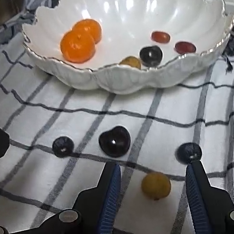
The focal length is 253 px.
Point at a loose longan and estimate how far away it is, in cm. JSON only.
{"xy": [155, 186], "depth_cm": 18.7}
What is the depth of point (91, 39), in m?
0.326
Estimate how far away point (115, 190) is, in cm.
10.7
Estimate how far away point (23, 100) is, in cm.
28.9
